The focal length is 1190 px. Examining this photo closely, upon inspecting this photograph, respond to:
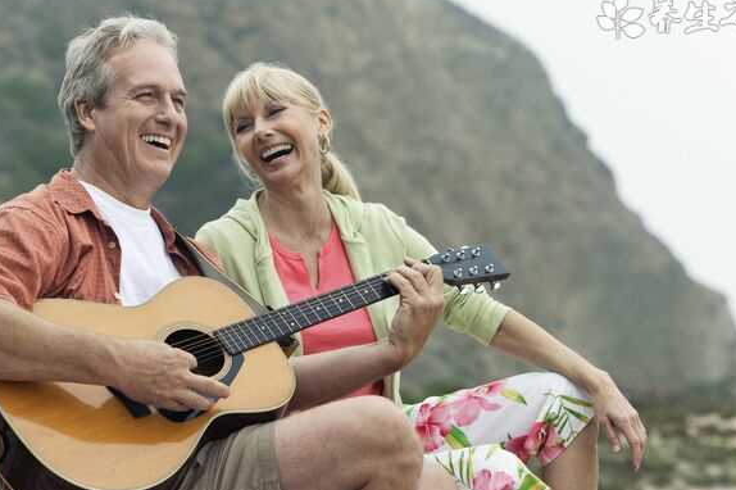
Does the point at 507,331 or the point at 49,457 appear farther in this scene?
the point at 507,331

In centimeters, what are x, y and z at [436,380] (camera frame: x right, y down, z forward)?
(120, 236, 2072)

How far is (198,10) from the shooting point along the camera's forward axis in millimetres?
26967

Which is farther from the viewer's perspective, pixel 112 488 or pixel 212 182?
pixel 212 182

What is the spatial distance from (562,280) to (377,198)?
177 inches

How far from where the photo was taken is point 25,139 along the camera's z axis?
23949mm

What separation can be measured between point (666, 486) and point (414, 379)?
39.8 ft

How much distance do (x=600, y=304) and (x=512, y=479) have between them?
2342 cm

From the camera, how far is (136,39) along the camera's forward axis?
9.52ft

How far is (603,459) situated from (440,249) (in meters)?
14.5

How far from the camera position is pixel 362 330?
10.6 ft

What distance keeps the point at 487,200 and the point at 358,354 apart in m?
23.8

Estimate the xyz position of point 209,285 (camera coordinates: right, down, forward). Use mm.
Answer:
(-369, 94, 2785)

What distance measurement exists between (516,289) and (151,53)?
75.4 ft

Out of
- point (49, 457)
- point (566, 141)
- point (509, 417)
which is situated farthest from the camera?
point (566, 141)

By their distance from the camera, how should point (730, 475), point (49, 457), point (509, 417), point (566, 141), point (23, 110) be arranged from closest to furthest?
point (49, 457), point (509, 417), point (730, 475), point (23, 110), point (566, 141)

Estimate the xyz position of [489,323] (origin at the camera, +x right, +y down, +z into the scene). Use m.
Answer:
(0.35, 0.23, 3.40)

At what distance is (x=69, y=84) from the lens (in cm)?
293

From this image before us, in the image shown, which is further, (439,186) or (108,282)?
(439,186)

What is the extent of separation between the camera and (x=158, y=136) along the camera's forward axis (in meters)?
2.91

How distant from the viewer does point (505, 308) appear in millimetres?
3369

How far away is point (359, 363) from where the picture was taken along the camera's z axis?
116 inches

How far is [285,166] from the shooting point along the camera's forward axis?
3.39 meters
